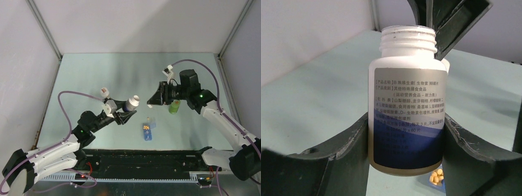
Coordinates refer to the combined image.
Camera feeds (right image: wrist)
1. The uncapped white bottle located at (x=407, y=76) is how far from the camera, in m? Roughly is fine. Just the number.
0.10
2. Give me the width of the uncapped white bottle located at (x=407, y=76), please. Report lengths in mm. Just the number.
47
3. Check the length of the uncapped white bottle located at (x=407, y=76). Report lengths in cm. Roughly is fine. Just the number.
8
